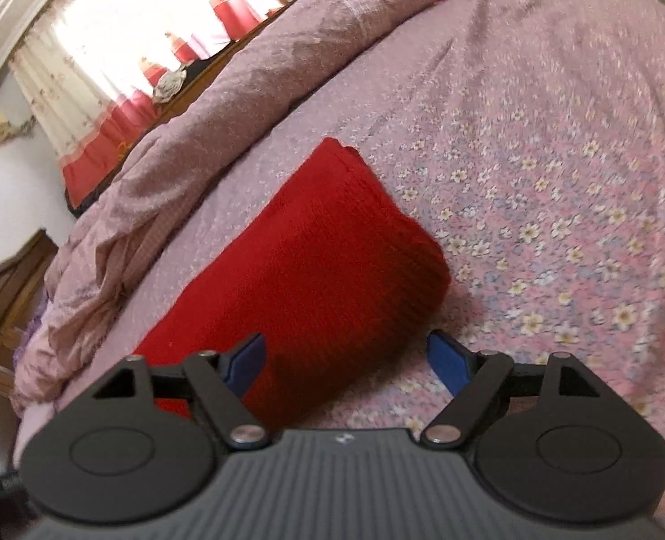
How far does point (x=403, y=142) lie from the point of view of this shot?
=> 26.9 cm
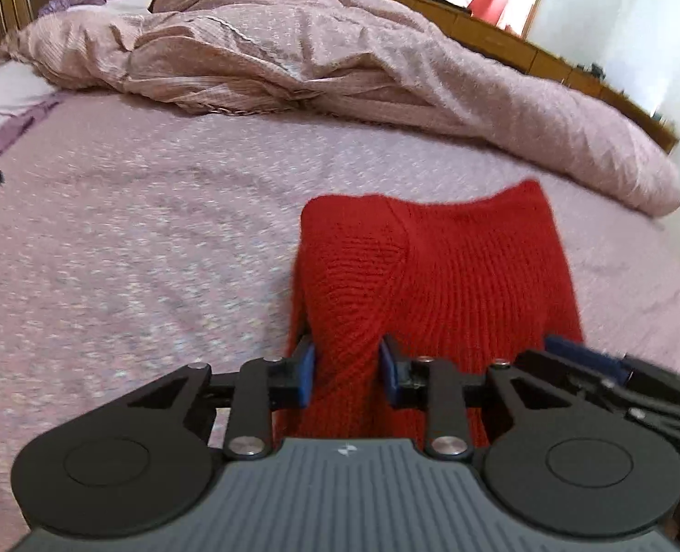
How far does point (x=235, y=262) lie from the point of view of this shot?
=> 27.3 cm
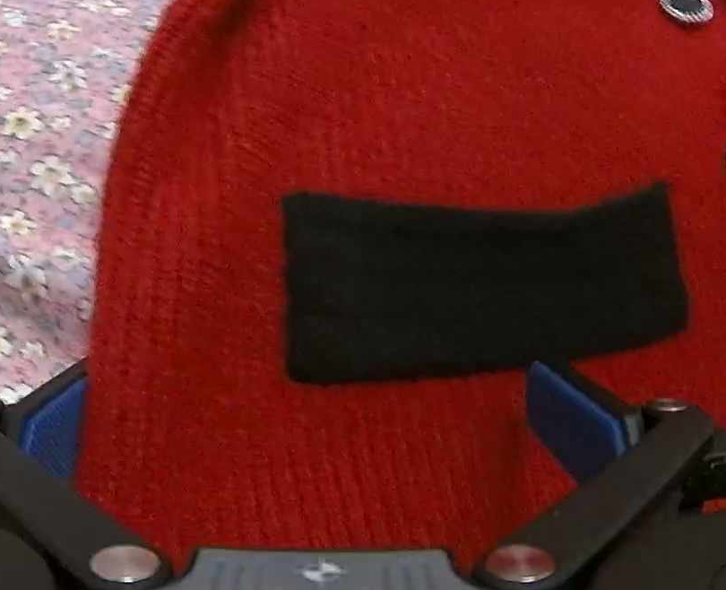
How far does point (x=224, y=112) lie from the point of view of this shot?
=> 16.8 cm
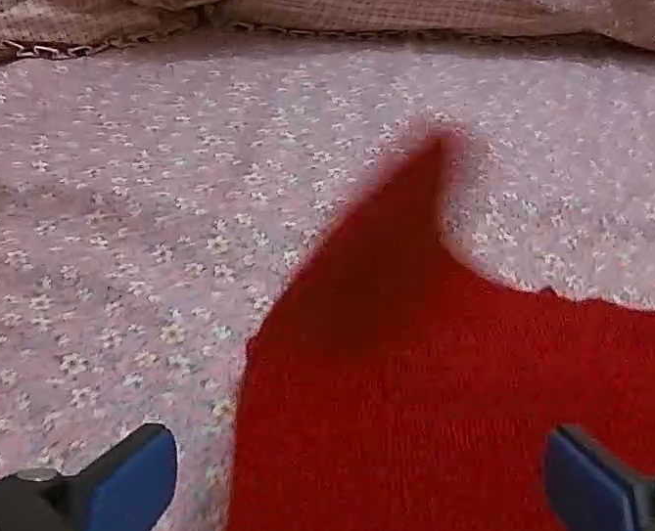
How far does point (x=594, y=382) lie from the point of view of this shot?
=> 30.0 cm
